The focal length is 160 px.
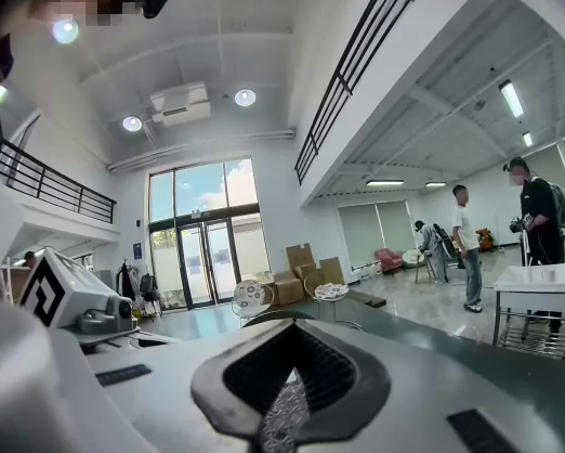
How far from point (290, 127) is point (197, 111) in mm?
2425

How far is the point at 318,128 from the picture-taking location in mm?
2788

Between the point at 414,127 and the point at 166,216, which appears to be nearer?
the point at 414,127

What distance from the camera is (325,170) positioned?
2683 millimetres

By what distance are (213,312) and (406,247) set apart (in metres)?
5.942

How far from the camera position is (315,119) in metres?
2.719

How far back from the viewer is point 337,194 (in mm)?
4547

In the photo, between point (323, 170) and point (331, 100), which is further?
point (323, 170)

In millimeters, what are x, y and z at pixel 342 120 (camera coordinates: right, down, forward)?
(776, -1426, 1907)

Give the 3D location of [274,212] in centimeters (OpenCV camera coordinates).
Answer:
(-21.1, -34.7, 420.3)

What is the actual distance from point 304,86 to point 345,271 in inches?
180.95

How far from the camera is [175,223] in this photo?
3.953 m

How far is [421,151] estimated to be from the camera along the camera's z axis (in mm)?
2473

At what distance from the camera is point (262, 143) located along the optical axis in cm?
447.9

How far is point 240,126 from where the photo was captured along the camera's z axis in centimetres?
408.5

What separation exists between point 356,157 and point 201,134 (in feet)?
12.817

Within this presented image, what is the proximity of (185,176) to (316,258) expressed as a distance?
421.5cm

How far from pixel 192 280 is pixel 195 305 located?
647 millimetres

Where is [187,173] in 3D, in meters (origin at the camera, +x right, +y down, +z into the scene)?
(-2.642, -1.471, 4.200)

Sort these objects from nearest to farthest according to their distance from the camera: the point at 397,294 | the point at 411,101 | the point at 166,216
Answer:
1. the point at 411,101
2. the point at 397,294
3. the point at 166,216

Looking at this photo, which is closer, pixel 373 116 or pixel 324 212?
pixel 373 116

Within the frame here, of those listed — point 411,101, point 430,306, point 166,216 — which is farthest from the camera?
point 166,216

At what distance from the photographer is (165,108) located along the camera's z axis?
280.0 cm
